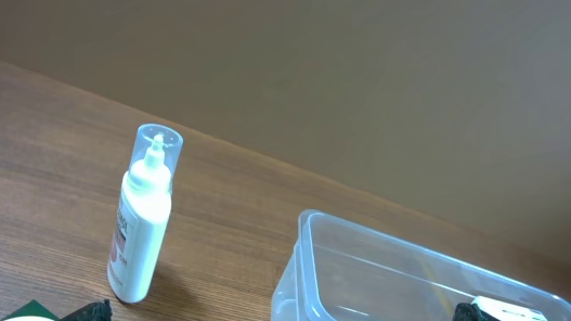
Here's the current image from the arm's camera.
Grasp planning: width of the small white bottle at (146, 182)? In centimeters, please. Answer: Somewhere near 3.4cm.
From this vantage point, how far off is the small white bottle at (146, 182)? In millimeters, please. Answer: About 236mm from the camera.
